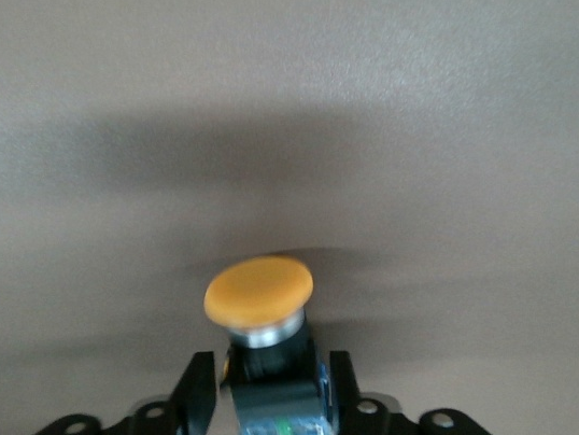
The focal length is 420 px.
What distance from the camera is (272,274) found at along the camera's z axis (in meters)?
0.160

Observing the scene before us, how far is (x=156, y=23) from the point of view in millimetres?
150

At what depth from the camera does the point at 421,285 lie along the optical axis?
0.553ft

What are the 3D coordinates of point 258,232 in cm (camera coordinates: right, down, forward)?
(-1.2, 0.6, 16.7)

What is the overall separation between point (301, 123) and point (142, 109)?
0.197 feet

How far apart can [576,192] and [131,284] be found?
0.181m

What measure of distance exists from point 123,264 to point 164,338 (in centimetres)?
3.7

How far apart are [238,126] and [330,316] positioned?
0.280 ft

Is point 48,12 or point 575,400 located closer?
point 48,12

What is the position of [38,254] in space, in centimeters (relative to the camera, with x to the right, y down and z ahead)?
(-10.4, 1.5, 17.4)

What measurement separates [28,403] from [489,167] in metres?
0.225

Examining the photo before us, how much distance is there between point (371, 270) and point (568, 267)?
79mm

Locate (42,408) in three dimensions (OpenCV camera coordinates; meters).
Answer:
(-0.114, 0.088, 0.192)

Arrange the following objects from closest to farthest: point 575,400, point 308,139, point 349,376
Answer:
point 349,376
point 308,139
point 575,400

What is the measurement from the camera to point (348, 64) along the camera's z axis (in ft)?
0.492

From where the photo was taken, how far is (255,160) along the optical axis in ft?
0.525

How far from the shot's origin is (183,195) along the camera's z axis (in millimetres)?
165

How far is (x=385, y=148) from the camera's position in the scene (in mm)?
156

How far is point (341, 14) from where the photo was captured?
14.6 centimetres

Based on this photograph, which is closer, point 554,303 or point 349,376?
point 349,376

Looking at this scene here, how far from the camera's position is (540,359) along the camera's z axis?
174 millimetres

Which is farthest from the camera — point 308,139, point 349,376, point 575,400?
point 575,400

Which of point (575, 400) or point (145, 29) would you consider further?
point (575, 400)
